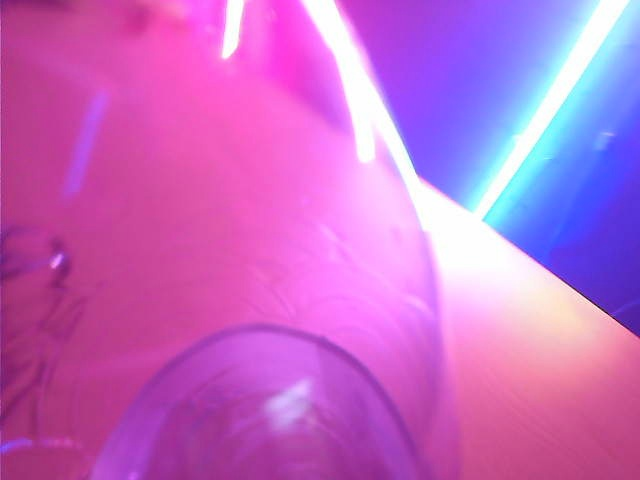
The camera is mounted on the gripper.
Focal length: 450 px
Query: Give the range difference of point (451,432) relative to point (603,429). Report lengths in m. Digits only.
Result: -0.05
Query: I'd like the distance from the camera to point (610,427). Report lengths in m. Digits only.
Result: 0.38
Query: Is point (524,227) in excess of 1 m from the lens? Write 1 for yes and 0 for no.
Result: 1
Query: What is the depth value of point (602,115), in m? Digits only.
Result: 1.49
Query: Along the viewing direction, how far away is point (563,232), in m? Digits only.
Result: 1.66
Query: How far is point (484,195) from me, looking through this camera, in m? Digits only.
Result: 1.81
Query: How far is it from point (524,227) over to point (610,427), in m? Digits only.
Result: 1.48
